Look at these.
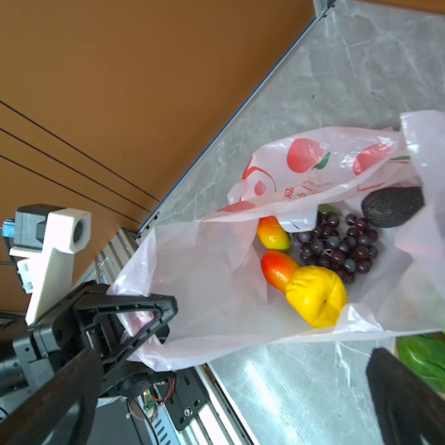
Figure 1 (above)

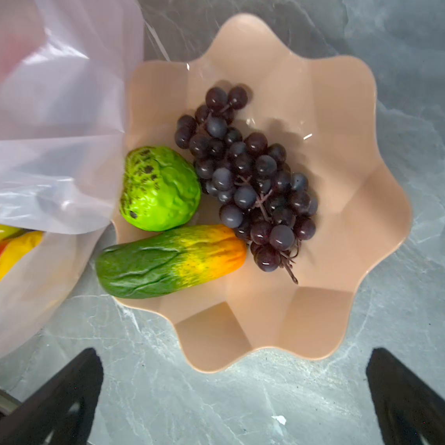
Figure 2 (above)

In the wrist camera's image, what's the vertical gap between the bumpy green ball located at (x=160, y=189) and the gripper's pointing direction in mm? Approximately 11 mm up.
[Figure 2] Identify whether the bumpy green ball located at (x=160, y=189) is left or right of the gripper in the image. Hmm, left.
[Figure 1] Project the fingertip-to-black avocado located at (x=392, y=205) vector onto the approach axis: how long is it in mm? Close to 259 mm.
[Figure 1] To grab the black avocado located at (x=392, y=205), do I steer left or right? Right.
